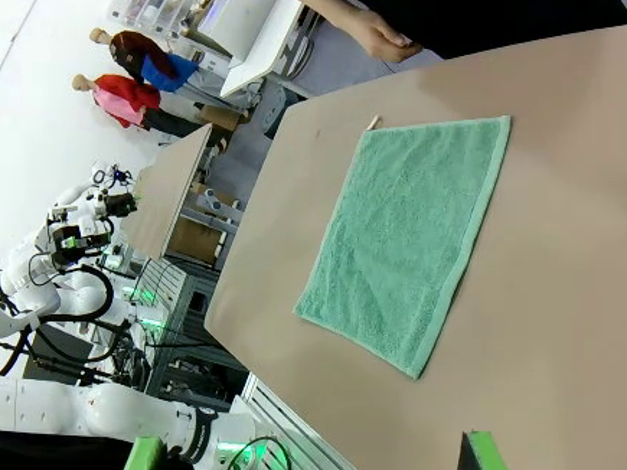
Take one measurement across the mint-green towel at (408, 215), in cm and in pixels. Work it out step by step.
True size ≈ 33.7 cm
Opposite edges: (359, 343), (444, 123)
Size in pixels = √((444 - 359)² + (343 - 123)²) = 236 px
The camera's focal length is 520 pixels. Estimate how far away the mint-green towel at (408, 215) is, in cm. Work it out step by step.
Distance from the camera = focal length · true size / size in pixels = 520 · 33.7 / 236 = 74.3 cm
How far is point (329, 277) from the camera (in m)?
0.84
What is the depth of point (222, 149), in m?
5.59
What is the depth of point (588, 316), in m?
0.43
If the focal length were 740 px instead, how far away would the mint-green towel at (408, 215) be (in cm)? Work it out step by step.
Distance from the camera = focal length · true size / size in pixels = 740 · 33.7 / 236 = 105.7 cm
